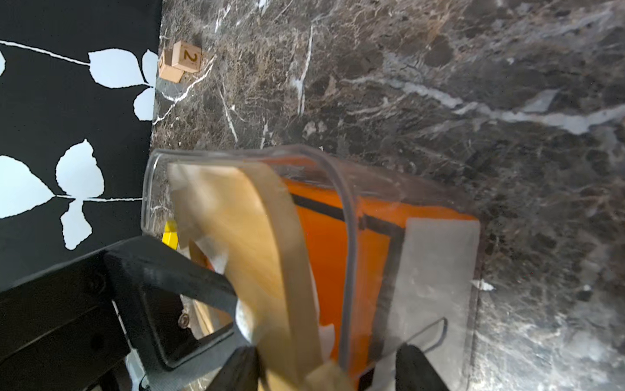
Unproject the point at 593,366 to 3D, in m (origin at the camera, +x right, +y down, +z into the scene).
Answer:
(0.111, 0.063, 0.112)

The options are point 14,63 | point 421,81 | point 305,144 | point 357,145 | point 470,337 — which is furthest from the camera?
point 14,63

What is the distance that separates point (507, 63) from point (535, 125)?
0.032m

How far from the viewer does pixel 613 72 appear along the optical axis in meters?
0.110

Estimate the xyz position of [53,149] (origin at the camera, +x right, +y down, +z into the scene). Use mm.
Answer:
(-471, -79, 544)

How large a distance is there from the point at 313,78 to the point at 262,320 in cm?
20.2

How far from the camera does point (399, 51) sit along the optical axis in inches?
7.17

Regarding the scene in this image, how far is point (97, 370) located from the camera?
0.127m

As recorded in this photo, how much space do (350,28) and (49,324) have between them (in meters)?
0.228

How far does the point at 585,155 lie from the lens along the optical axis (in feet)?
0.378

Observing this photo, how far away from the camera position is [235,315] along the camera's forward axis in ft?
0.340

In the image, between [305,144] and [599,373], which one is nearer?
[599,373]

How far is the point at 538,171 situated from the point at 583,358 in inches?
2.86

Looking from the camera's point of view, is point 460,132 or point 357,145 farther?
point 357,145

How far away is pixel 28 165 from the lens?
52.6 centimetres

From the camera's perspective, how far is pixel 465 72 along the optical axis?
0.151m

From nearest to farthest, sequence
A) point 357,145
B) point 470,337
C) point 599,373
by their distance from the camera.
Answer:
point 599,373 → point 470,337 → point 357,145

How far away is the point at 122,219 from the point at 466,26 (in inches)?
27.10

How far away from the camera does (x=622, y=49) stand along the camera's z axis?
10.8 cm

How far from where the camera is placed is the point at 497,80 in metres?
0.140

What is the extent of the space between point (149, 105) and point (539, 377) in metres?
0.727

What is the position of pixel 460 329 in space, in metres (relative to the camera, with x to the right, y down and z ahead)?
(0.074, 0.062, 0.143)

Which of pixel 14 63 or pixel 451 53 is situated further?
pixel 14 63
